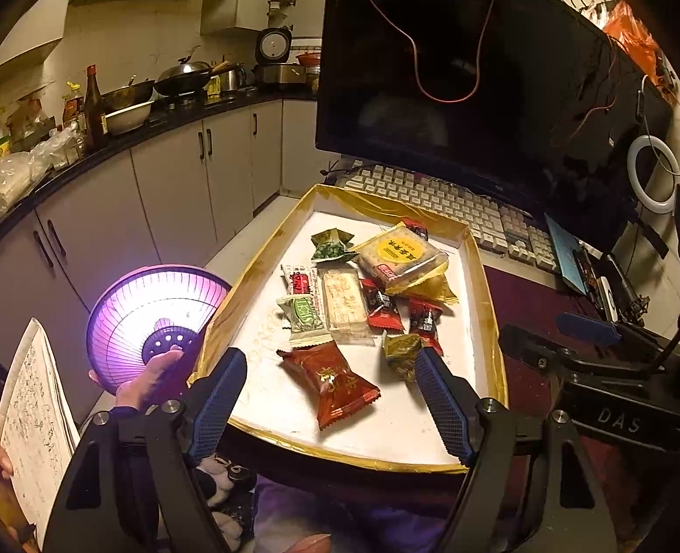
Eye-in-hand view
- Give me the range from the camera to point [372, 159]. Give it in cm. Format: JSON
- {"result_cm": 46.6}
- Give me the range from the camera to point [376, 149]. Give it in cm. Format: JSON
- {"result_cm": 44.9}
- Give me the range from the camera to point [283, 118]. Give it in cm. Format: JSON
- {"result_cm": 148.1}
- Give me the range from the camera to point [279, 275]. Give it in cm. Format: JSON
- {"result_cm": 27.8}
